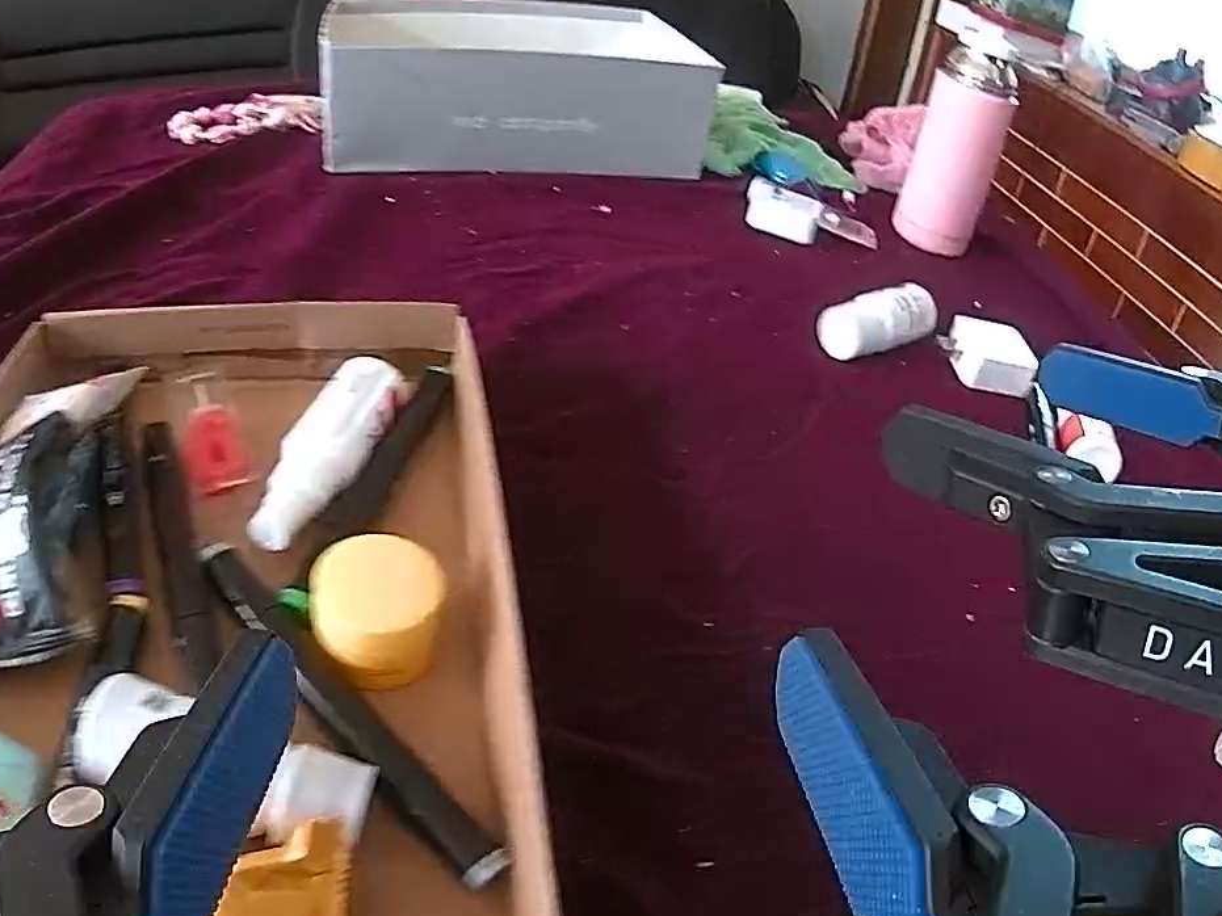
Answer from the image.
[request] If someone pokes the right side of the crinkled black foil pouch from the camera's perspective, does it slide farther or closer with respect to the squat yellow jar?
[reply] farther
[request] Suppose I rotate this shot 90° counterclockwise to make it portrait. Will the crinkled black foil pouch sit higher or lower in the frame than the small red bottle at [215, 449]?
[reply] lower
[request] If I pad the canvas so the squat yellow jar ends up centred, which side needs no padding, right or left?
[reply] right
